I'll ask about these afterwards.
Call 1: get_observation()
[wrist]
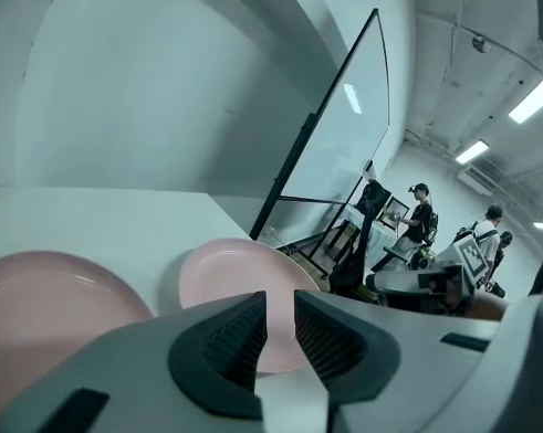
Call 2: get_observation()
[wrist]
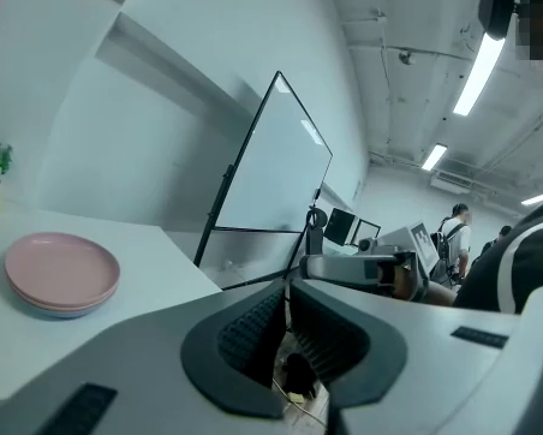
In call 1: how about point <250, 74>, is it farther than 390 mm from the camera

Yes.

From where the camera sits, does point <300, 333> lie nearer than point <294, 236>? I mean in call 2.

Yes.

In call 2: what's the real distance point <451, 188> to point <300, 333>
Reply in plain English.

Going straight from point <451, 188> to point <300, 333> covers 5714 mm.

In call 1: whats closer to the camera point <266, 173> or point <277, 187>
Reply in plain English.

Between point <266, 173> and point <277, 187>, the one more in the foreground is point <277, 187>.

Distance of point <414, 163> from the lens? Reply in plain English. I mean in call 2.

Point <414, 163> has a depth from the camera of 3786 mm.

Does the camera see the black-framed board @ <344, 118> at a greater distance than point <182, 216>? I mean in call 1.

Yes.

